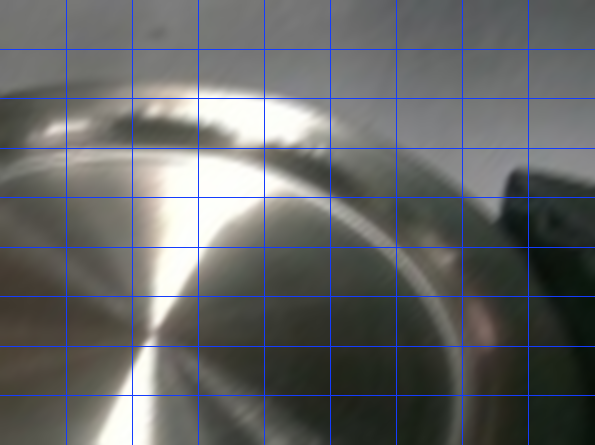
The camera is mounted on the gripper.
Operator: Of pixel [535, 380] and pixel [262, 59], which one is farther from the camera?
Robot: pixel [262, 59]
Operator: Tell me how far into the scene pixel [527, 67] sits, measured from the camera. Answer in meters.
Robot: approximately 0.211m
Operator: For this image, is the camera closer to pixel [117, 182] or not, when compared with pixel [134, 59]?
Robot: yes
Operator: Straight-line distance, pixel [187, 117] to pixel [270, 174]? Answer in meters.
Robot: approximately 0.012m
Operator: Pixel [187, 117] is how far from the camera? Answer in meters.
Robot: approximately 0.109m
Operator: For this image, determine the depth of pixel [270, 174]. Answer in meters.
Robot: approximately 0.105m
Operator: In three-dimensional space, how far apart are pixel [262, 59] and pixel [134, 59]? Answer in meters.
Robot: approximately 0.025m
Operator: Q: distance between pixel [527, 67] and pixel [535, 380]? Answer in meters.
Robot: approximately 0.130m
